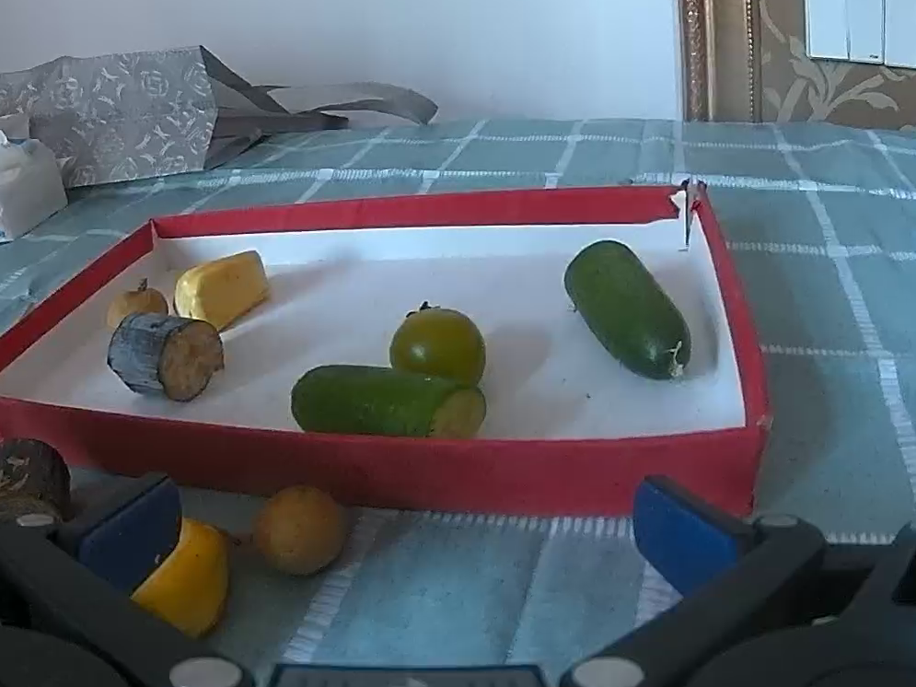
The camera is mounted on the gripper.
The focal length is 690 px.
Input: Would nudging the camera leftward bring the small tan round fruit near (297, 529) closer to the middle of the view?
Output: Yes.
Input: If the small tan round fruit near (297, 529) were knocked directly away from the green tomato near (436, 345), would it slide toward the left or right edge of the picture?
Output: Left.
